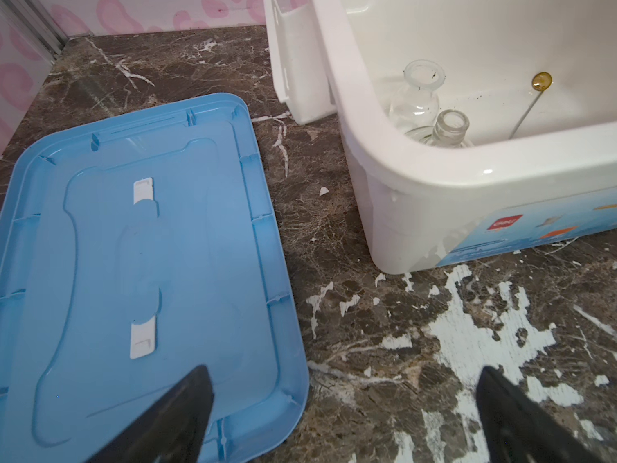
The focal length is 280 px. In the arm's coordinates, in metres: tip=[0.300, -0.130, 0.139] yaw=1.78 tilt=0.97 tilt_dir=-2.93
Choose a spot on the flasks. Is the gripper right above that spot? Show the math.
Flasks: pixel (420, 96)
Where the gripper would land: (340, 384)
Offset right in the image ≈ 0.071 m
Offset up in the image ≈ 0.204 m
Image right, in the arm's axes = (cos(yaw), sin(yaw)) = (cos(1.78), sin(1.78)) = (-0.208, 0.978)
Image up, in the arm's axes = (-sin(yaw), cos(yaw)) = (-0.978, -0.208)
Move = offset right × image right + offset up × image up = 0.071 × (-0.208, 0.978) + 0.204 × (-0.978, -0.208) = (-0.214, 0.027) m
New position = tip + move = (0.300, -0.130) + (-0.214, 0.027) = (0.086, -0.103) m
Length of the move = √((-0.214)² + 0.027²) = 0.216 m
Lined up (within 0.02 m)? 0.216 ≥ 0.02, so no
